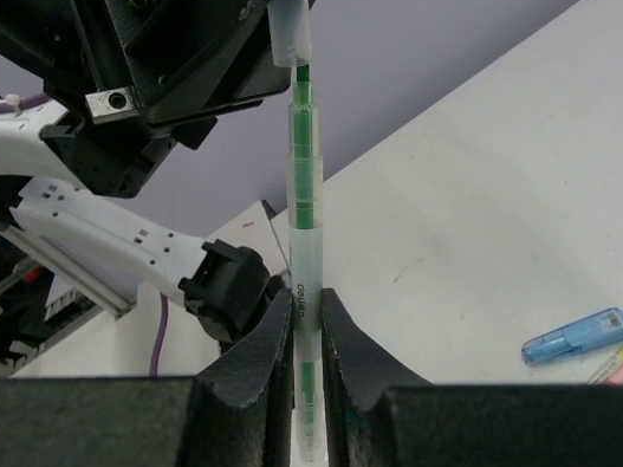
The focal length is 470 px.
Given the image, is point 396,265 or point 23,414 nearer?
point 23,414

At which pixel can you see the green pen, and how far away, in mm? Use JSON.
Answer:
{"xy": [303, 181], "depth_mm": 123}

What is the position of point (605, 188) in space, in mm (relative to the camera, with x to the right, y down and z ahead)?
(296, -45, 462)

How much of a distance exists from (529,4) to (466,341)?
1.907 feet

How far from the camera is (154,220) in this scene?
2.478 ft

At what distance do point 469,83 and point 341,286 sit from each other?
0.387 meters

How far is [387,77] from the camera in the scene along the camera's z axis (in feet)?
2.391

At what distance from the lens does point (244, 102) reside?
0.166m

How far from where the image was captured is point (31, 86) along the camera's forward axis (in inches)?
23.58

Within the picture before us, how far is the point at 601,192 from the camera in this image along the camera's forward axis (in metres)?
0.463

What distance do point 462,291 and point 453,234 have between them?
81 millimetres

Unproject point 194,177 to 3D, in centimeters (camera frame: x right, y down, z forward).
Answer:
(-18.5, -8.7, 73.4)

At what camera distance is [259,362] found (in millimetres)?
90

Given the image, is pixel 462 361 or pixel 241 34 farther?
pixel 462 361

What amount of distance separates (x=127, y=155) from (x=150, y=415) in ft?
0.926

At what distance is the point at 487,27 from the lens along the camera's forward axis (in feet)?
2.389

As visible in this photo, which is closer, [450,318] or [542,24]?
[450,318]

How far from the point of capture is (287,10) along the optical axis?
10.5 centimetres
